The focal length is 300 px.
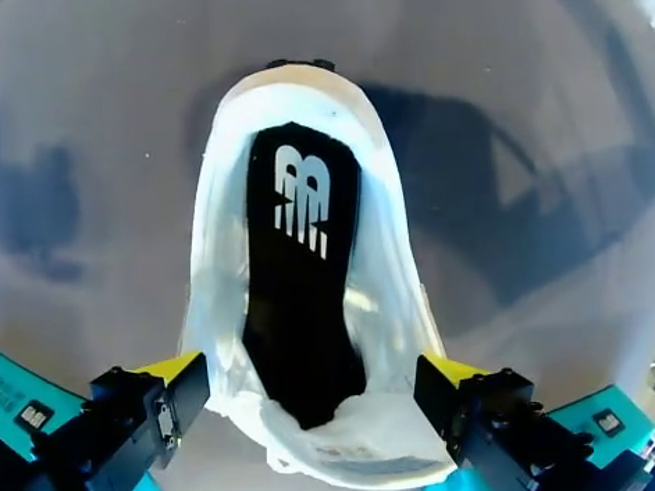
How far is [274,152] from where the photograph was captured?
0.468 ft

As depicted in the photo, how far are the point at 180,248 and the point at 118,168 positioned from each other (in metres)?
0.083

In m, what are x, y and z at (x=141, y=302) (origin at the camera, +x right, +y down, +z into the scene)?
(-0.157, 0.048, 0.209)

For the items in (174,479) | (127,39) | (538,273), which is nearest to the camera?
(127,39)

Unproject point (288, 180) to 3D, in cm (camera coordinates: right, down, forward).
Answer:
(-2.0, -3.4, 14.8)

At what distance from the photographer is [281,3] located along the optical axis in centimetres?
15.7

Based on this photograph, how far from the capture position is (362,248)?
149mm

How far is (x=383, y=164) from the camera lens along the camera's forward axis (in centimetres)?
10.1

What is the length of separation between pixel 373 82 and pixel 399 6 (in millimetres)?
73

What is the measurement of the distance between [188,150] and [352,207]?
0.406ft

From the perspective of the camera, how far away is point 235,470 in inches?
10.54

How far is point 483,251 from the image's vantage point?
0.207 meters

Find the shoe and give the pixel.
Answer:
(388, 309)

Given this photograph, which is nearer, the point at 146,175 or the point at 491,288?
the point at 146,175

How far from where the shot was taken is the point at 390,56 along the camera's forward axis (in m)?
0.170

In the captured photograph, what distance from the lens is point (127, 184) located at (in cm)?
18.5

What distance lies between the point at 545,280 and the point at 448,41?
22.0 cm

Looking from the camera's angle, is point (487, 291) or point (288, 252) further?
point (487, 291)
